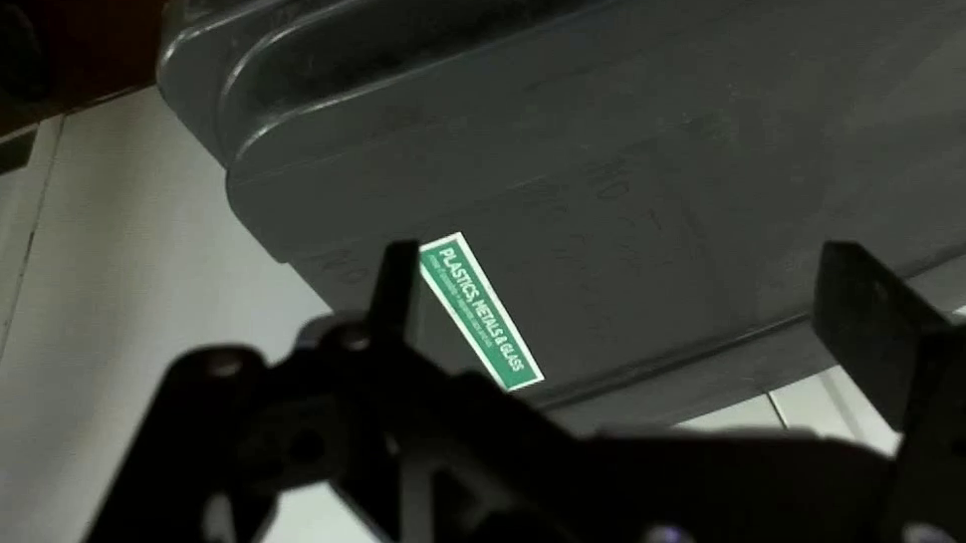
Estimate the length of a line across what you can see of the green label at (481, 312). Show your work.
Actual size ≈ 3.3 cm
Edges: (457, 327), (501, 301)
Size in pixels = √((501 − 457)² + (327 − 301)²) = 51 px
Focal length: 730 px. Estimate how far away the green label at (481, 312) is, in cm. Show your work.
Depth = focal length × actual size / size in pixels = 730 × 3.3 / 51 = 47.2 cm
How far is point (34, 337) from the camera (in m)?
0.951
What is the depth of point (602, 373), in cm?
54.1
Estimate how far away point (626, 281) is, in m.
0.464
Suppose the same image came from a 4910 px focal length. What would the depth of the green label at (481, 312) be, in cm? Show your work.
Depth = focal length × actual size / size in pixels = 4910 × 3.3 / 51 = 317.7 cm
